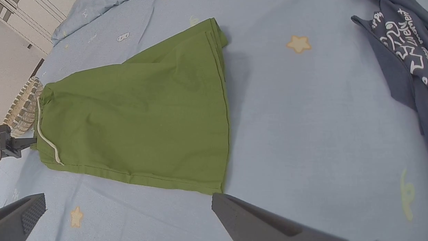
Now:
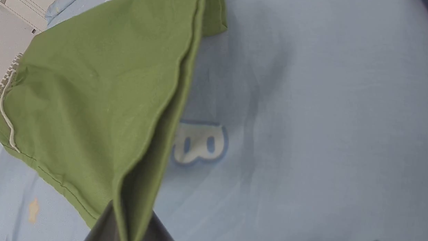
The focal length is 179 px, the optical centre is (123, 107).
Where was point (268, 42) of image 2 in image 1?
[251, 94]
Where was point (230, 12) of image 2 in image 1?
[228, 69]
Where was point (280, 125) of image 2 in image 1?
[256, 145]
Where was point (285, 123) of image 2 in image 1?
[258, 145]
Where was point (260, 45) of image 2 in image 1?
[246, 96]
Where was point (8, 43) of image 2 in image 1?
[7, 59]
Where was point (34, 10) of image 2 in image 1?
[36, 29]
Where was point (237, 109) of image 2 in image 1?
[231, 137]
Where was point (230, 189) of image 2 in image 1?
[230, 182]
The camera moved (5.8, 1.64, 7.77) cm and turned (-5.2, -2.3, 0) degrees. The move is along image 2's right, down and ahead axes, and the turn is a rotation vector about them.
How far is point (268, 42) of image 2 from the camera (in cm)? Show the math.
Match in image 1: (251, 94)
Lens distortion: too large to triangulate
Estimated depth ~ 10.9 cm
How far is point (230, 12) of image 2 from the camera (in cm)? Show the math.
Match in image 1: (228, 69)
Lens distortion: too large to triangulate
Estimated depth ~ 14.6 cm
